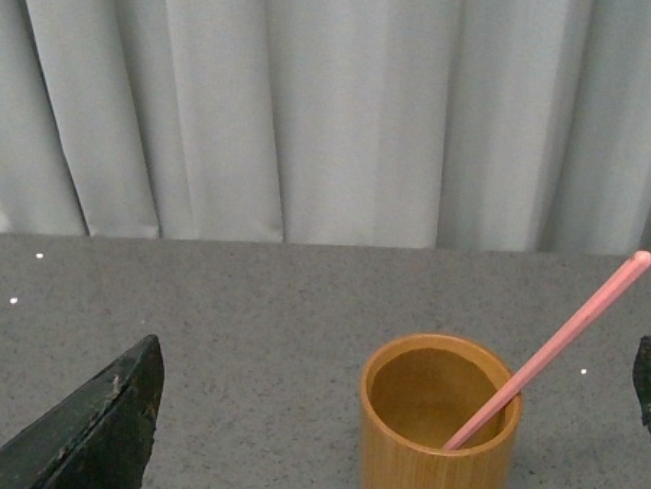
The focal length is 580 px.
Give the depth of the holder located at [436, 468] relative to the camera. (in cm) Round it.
27
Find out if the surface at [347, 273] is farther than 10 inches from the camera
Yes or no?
Yes.
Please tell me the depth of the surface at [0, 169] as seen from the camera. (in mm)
617
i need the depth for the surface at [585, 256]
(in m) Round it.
0.61
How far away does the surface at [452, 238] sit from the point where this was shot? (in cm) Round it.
66
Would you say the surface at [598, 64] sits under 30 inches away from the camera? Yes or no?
Yes.
